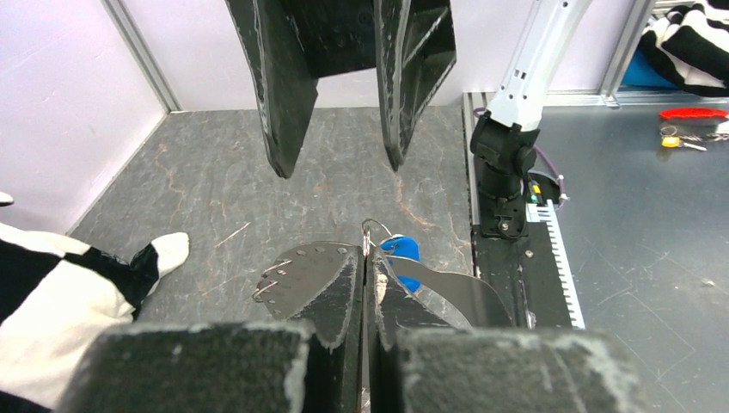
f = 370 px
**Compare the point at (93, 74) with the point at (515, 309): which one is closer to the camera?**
The point at (515, 309).

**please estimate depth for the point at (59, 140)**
~0.673 m.

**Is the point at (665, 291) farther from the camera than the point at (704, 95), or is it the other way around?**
The point at (704, 95).

